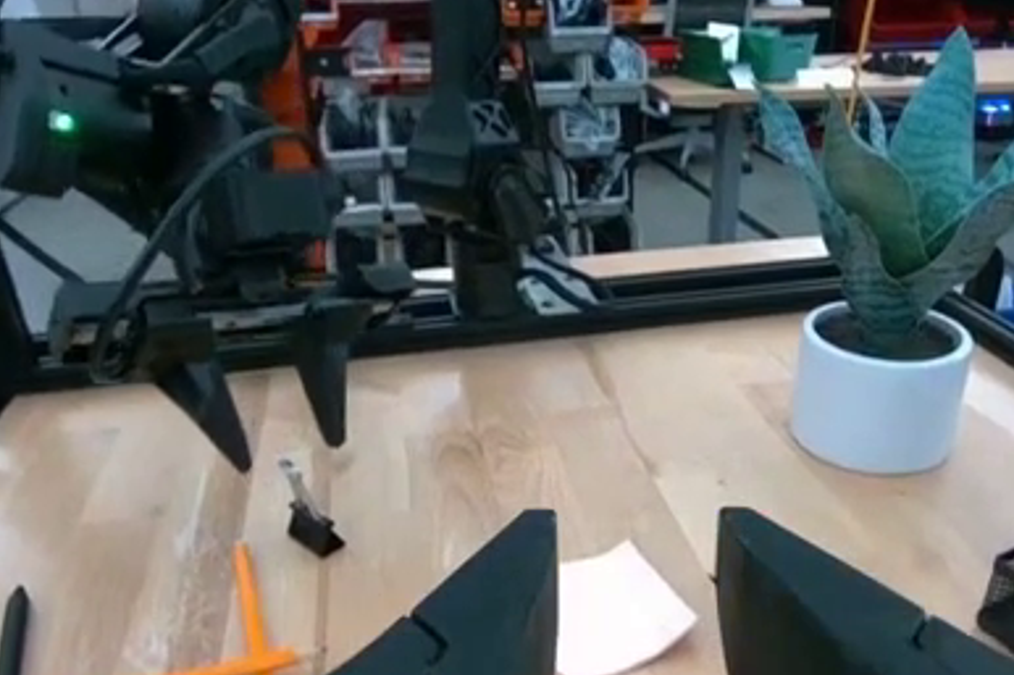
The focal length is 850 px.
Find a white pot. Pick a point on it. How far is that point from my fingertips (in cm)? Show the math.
Where the fingertips would meet: pixel (632, 543), depth ≈ 10.9 cm
White pot: pixel (876, 408), depth ≈ 48.0 cm
Ahead = object depth − fingertip depth = 48.0 − 10.9 = 37.1 cm
Right of the fingertips ≈ 17.4 cm
Down from the fingertips ≈ -1.3 cm
Distance = √(ahead² + right² + down²) = √(37.1² + 17.4² + (-1.3)²) = 41.0 cm
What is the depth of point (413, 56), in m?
2.116
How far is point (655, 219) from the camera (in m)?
3.448
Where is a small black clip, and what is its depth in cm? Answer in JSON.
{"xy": [316, 537], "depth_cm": 44.8}
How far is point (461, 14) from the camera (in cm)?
57.6
